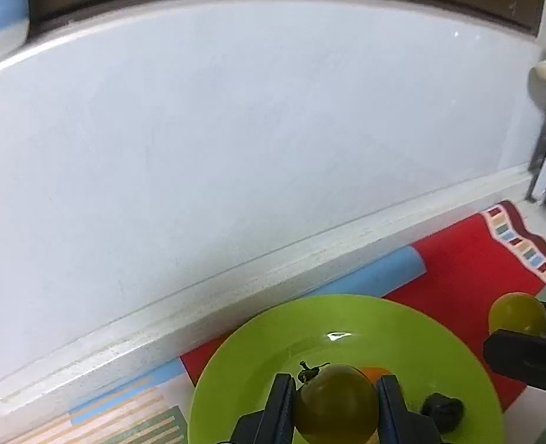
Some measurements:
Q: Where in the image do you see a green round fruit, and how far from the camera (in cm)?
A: (x=335, y=409), 9.3 cm
